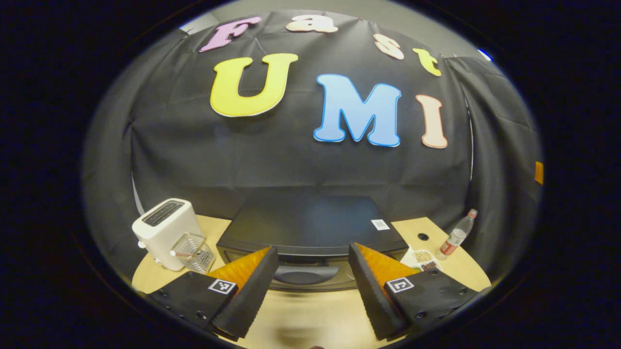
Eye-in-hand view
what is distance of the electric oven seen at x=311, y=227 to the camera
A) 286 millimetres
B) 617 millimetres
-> A
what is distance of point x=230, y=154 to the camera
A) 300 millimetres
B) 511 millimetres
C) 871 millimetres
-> B
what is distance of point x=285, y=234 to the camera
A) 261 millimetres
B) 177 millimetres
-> A
